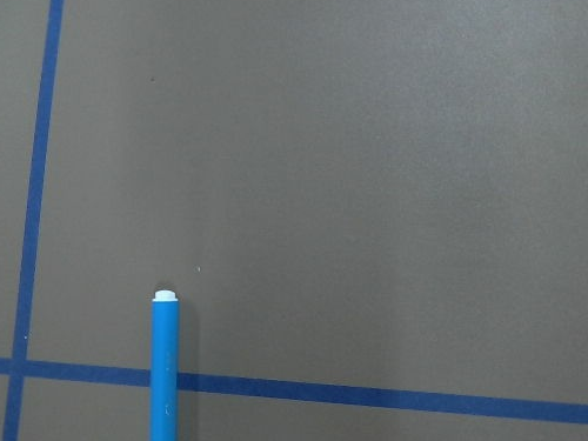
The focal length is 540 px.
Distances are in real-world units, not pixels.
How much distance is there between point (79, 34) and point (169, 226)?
14.7cm

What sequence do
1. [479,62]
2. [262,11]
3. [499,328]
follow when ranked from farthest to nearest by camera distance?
[262,11], [479,62], [499,328]

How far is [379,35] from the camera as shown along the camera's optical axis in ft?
1.084

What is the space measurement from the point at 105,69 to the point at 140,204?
3.72 inches

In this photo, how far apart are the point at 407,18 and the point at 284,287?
0.587ft

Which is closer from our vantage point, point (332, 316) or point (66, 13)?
point (332, 316)

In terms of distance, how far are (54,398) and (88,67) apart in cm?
21.1

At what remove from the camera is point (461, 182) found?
0.312 m

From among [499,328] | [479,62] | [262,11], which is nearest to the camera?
[499,328]

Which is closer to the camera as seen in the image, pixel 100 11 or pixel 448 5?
pixel 448 5

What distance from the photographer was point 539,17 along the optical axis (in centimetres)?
31.8

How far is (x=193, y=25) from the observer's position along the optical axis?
34.9 cm

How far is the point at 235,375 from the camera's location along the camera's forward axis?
315 mm

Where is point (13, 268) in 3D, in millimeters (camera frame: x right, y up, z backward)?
(-178, -31, -343)

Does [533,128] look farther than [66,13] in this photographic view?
No

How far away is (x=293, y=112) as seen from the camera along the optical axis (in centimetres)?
33.2

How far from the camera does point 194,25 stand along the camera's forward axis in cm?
34.9

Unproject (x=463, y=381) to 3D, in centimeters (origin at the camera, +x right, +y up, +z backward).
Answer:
(9.3, -8.8, -29.8)

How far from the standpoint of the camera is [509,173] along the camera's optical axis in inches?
12.16

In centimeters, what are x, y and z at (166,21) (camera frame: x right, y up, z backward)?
(-8.3, 13.0, -35.2)

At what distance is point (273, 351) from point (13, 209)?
192mm

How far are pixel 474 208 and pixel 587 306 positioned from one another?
0.078 metres

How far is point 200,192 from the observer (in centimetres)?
33.3
